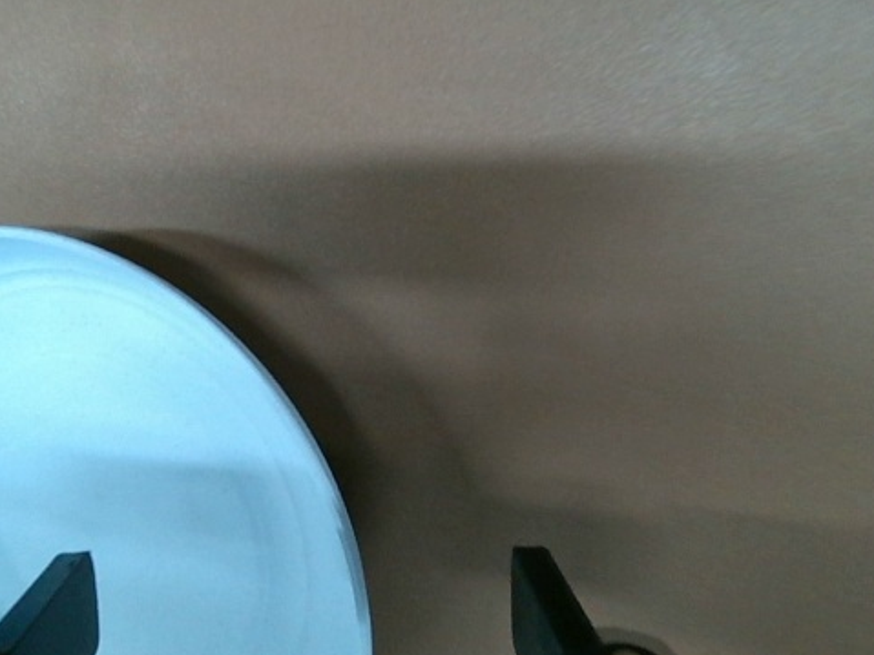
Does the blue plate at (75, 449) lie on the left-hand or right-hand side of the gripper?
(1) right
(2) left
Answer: (2) left
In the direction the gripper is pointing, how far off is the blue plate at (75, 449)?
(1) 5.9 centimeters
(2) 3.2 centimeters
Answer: (1) 5.9 centimeters
